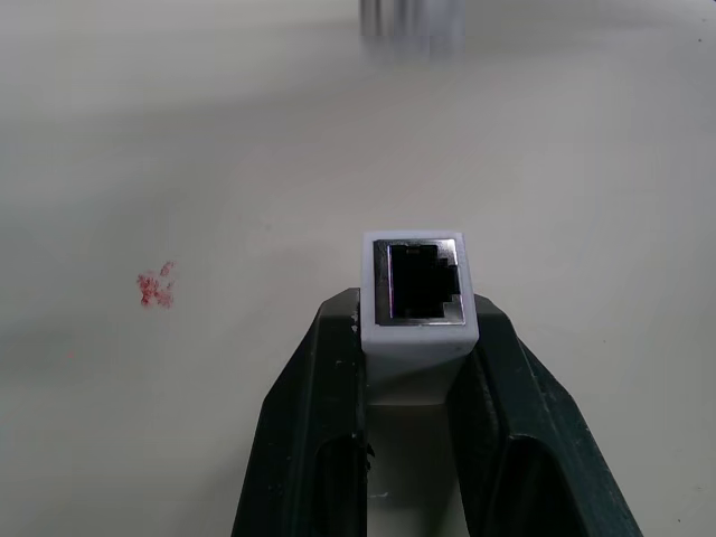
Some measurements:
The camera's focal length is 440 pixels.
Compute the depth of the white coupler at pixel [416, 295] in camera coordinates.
2.9 in.
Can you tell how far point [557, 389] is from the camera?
2.6 in.
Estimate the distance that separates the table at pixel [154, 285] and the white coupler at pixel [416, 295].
2.8 in.
